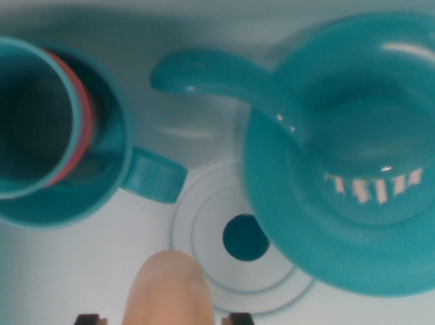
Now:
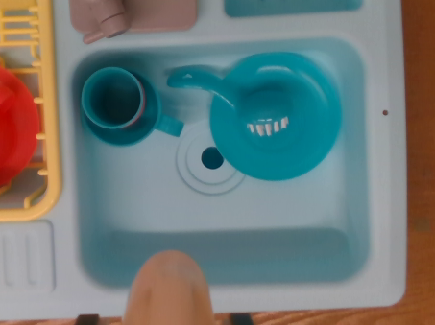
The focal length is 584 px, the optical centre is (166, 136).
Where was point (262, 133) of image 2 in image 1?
[366, 197]
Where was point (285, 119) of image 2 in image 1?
[420, 170]
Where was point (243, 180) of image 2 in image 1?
[310, 290]
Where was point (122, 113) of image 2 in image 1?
[52, 147]
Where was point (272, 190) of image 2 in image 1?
[372, 310]
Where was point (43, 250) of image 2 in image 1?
out of view
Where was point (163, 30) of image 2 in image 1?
out of view
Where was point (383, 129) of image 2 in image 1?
out of view
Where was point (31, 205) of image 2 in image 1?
out of view
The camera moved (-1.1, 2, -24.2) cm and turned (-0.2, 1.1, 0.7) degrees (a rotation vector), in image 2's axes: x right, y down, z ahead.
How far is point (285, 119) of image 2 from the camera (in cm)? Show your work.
Same point in image 1: (420, 170)
Lens distortion: small
With the camera's turn undone = (420, 170) rotated by (0.2, -1.1, -0.7) degrees = (407, 165)
Parallax in x = 407 - 285 = 122 px
Pixels from centre = 407 - 166 = 241 px
Depth = (focal length * move right - pixels from centre * move ahead) / parallax = (584 * (-1.1) - 241 * (-24.2)) / 122 = (-642.4 - (-5832.2)) / 122 = 5189.8 / 122 = 42.5 cm
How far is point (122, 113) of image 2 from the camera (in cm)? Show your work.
Same point in image 1: (52, 147)
Lens distortion: small
With the camera's turn undone = (52, 147) rotated by (0.2, -1.1, -0.7) degrees = (40, 146)
Parallax in x = 40 - 122 = -82 px
Pixels from centre = 40 - 166 = -126 px
Depth = (focal length * move right - pixels from centre * move ahead) / parallax = (584 * (-1.1) - (-126) * (-24.2)) / (-82) = (-642.4 - 3049.2) / (-82) = -3691.6 / (-82) = 45.0 cm
